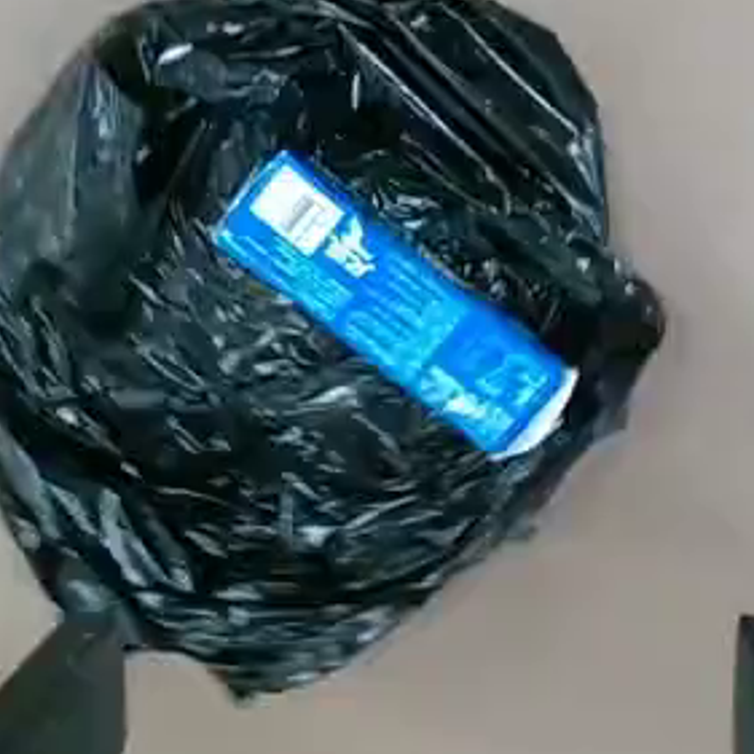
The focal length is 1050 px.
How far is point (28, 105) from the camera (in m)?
0.52
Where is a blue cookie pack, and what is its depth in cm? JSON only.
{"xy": [401, 304], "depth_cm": 48.9}
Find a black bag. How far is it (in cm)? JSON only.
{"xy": [165, 411], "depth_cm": 56.3}
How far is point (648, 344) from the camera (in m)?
0.51
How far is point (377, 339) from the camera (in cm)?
49.2
